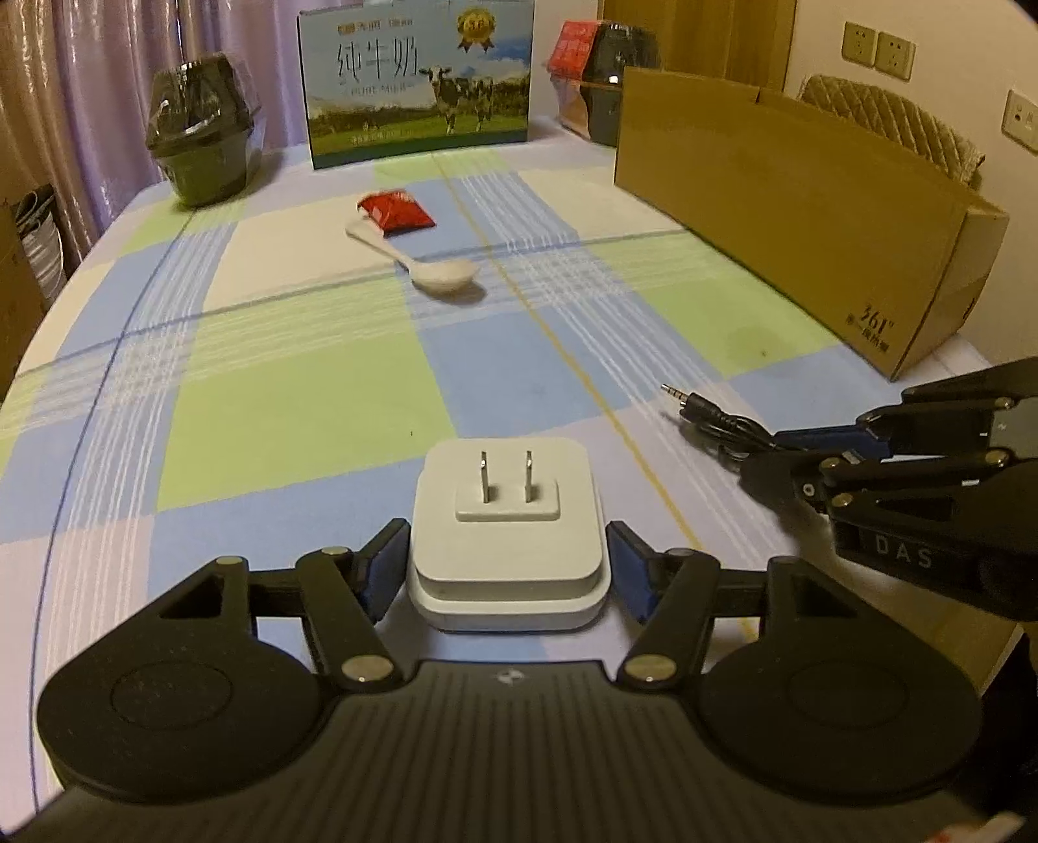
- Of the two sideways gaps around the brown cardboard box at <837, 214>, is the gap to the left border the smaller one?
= no
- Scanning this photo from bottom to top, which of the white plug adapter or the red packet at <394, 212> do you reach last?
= the red packet
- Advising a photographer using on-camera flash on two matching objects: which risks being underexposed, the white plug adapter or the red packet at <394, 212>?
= the red packet
